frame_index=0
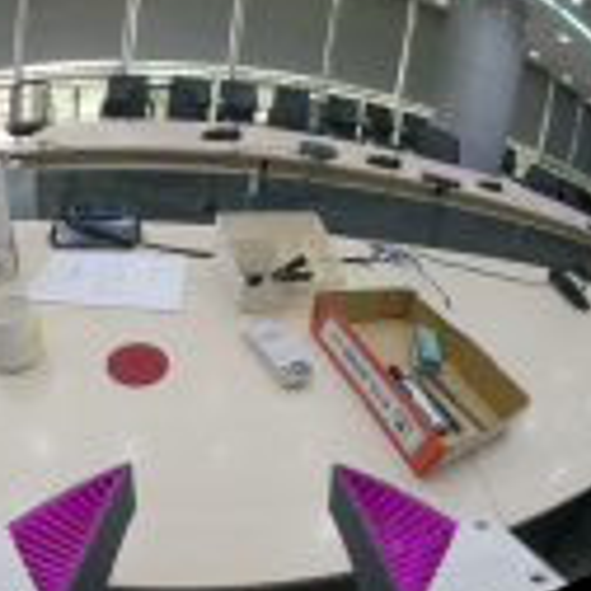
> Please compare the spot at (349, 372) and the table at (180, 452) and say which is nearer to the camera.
The table at (180, 452) is closer.
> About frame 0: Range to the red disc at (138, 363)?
It's about 0.55 m away.
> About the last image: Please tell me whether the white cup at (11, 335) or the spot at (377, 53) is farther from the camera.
The spot at (377, 53), I'd say.
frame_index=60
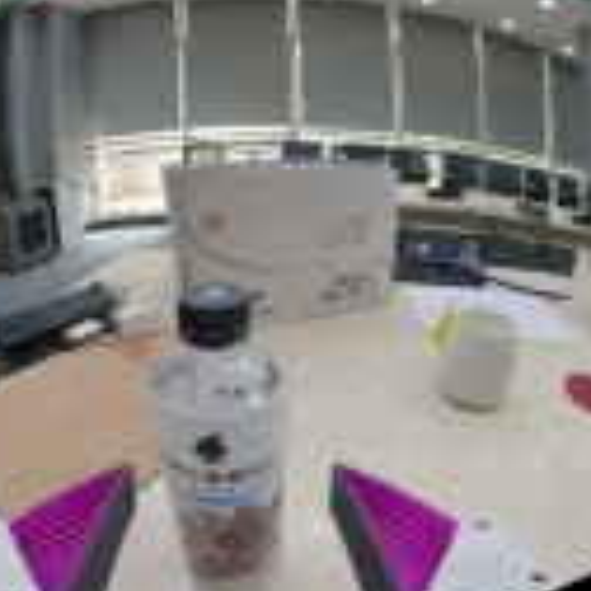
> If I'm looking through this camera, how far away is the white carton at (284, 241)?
Its depth is about 0.54 m.
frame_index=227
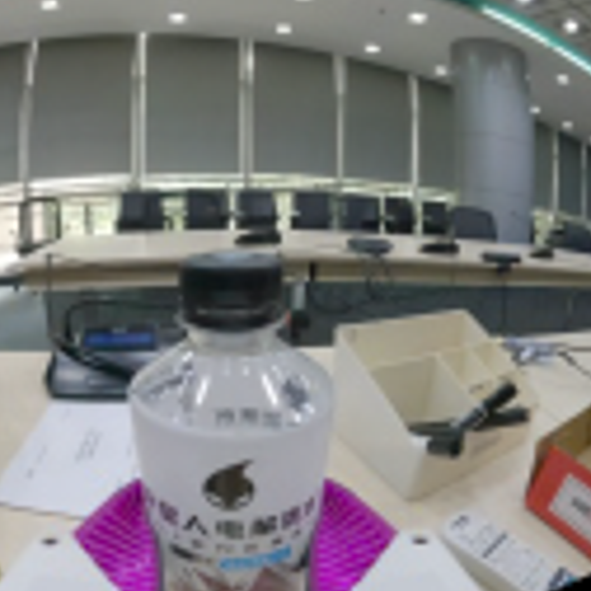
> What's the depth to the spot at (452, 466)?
It's roughly 0.35 m from the lens.
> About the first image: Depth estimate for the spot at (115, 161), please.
It's 1.78 m away.
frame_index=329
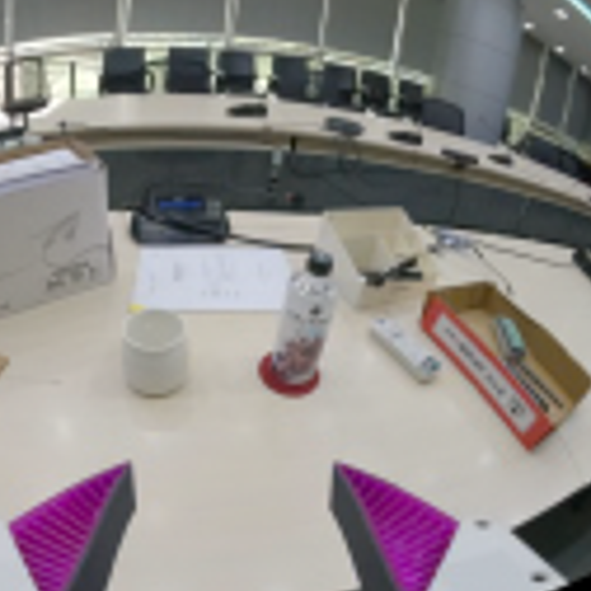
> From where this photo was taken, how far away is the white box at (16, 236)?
That's 0.50 m.
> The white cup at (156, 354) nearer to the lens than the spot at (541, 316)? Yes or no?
yes
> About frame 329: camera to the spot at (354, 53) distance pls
Maybe 5.39 m.
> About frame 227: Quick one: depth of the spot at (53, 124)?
The spot at (53, 124) sits about 3.93 m away.
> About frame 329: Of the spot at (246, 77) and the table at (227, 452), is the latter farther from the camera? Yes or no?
no
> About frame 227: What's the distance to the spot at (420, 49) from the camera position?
That's 4.45 m.
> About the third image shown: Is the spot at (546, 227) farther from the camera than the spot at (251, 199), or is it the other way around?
The spot at (546, 227) is the farther one.
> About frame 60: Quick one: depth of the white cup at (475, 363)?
Depth: 0.38 m.
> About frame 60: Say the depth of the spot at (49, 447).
The depth is 0.31 m.
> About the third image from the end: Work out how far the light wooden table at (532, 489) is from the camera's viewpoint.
The camera is 0.29 m from the light wooden table at (532, 489).
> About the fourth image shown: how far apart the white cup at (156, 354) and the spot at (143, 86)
Estimated: 4.47 m.
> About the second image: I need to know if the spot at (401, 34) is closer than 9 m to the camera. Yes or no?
yes
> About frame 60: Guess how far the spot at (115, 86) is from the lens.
Somewhere near 4.38 m.
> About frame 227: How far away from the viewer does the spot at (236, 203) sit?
I'd estimate 4.91 m.
